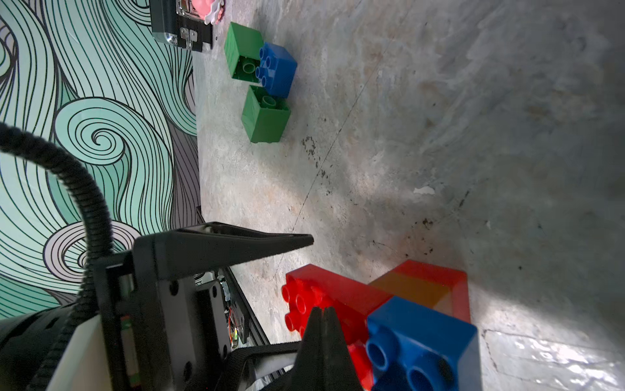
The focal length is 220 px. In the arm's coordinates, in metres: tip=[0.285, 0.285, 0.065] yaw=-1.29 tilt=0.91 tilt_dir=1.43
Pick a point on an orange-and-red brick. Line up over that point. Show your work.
Orange-and-red brick: at (422, 287)
Where the gripper would land: (400, 271)
Offset right in the picture ≈ 0.025 m
Offset up in the picture ≈ 0.010 m (as if seen from straight overhead; perspective puts the point's pixel below the landing spot)
Picture right, in the arm's axes = (cos(yaw), sin(yaw)) = (cos(-1.29), sin(-1.29)) = (0.277, -0.961)
Picture up, in the arm's axes = (-sin(yaw), cos(yaw)) = (0.961, 0.277)
Move = offset right × picture right + offset up × picture up = 0.025 × (0.277, -0.961) + 0.010 × (0.961, 0.277) = (0.017, -0.021) m
New position = tip + move = (0.285, 0.285) + (0.017, -0.021) = (0.302, 0.264) m
Distance to move = √(0.017² + (-0.021)²) = 0.027 m
Lined up before the move (within 0.02 m)? 0.027 ≥ 0.02, so no
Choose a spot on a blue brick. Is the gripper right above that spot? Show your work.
Blue brick: at (422, 338)
Where the gripper would land: (400, 271)
Offset right in the picture ≈ 0.040 m
Offset up in the picture ≈ 0.012 m (as if seen from straight overhead; perspective puts the point's pixel below the landing spot)
Picture right, in the arm's axes = (cos(yaw), sin(yaw)) = (cos(-1.29), sin(-1.29)) = (0.277, -0.961)
Picture up, in the arm's axes = (-sin(yaw), cos(yaw)) = (0.961, 0.277)
Move = offset right × picture right + offset up × picture up = 0.040 × (0.277, -0.961) + 0.012 × (0.961, 0.277) = (0.023, -0.035) m
New position = tip + move = (0.285, 0.285) + (0.023, -0.035) = (0.308, 0.250) m
Distance to move = √(0.023² + (-0.035)²) = 0.042 m
Lined up (within 0.02 m)? 0.042 ≥ 0.02, so no
